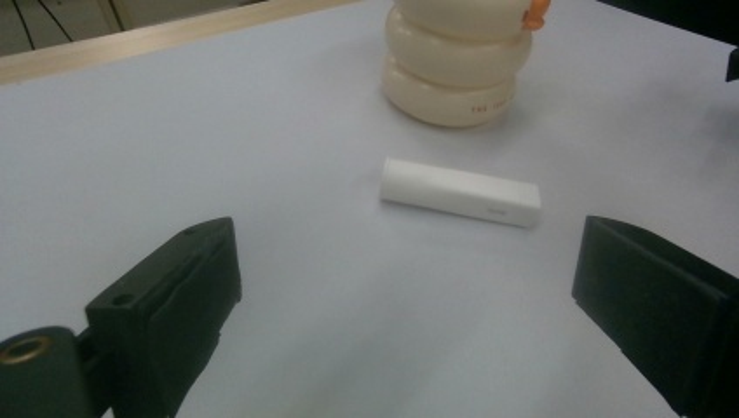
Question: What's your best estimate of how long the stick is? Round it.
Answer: 9 centimetres

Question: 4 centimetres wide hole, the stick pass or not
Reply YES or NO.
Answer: YES

